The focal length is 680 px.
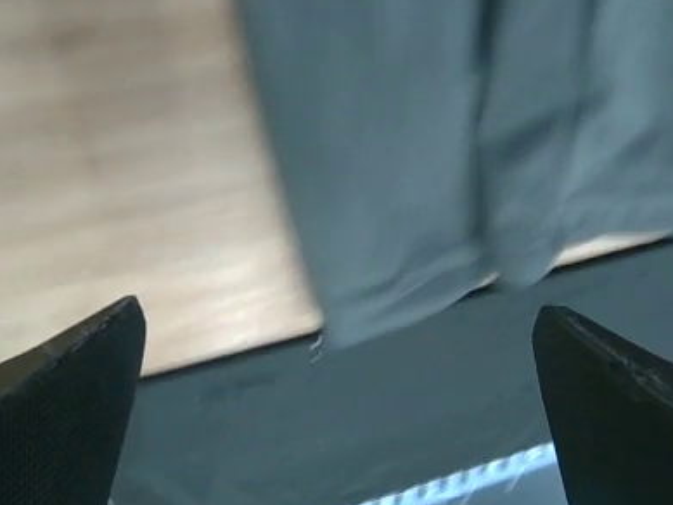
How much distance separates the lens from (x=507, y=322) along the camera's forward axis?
0.268m

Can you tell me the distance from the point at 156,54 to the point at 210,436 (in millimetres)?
142

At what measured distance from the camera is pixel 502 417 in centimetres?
30.1

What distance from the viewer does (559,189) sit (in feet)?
0.707

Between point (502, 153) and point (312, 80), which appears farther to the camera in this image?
point (502, 153)

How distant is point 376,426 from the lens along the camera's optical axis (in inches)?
10.91

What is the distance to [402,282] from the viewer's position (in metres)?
0.219

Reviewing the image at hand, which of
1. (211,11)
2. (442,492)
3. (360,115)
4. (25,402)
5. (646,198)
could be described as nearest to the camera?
(25,402)

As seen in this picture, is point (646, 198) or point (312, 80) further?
point (646, 198)

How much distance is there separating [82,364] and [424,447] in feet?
0.684

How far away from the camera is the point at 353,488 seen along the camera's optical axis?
29.5cm

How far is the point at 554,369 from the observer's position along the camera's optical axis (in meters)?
0.134

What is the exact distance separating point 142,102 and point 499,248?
0.118m

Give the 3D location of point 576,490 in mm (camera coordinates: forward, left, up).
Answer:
(123, -44, -43)

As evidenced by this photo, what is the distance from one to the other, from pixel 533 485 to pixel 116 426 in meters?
0.270

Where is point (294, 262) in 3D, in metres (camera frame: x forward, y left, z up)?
(0.218, 0.013, -0.003)

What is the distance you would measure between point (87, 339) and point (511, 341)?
0.193 m

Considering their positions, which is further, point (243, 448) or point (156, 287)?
point (243, 448)

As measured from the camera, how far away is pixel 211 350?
229 millimetres

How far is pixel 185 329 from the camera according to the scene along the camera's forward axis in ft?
0.722

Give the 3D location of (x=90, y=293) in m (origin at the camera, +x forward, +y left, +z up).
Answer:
(0.201, 0.072, -0.012)

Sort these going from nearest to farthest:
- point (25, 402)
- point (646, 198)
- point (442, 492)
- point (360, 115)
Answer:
1. point (25, 402)
2. point (360, 115)
3. point (646, 198)
4. point (442, 492)

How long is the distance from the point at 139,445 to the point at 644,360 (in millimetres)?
186
